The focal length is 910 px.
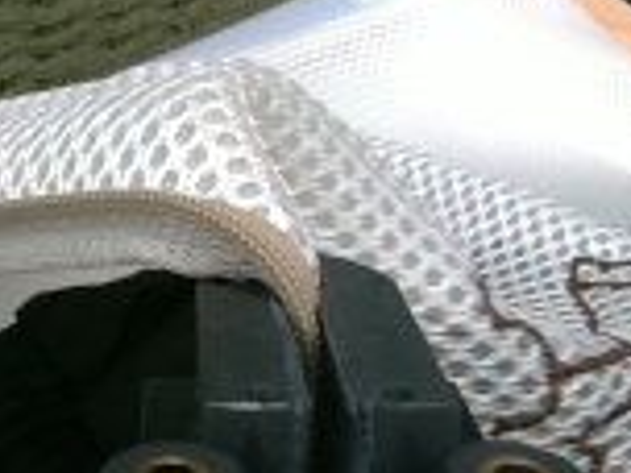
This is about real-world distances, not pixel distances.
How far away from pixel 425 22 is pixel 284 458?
1.019ft

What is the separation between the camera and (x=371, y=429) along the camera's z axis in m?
0.08

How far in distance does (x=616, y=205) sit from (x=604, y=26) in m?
0.12

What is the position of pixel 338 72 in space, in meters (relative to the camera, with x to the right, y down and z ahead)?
(0.007, -0.062, 0.348)

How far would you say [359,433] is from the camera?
0.254 feet

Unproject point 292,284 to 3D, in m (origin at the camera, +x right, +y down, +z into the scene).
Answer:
(-0.003, 0.005, 0.100)

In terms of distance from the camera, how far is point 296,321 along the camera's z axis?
0.320ft

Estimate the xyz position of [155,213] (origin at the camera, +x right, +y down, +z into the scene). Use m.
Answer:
(-0.021, -0.003, 0.115)

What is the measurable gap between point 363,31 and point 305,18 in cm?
2.6

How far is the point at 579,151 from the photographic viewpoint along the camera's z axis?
1.114 ft

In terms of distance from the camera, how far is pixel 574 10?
1.260ft

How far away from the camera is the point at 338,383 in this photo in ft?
0.27

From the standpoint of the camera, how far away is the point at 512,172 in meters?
0.33

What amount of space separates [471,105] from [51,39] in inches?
6.08

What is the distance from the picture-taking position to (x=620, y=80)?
362 mm

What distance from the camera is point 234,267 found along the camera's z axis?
0.365ft
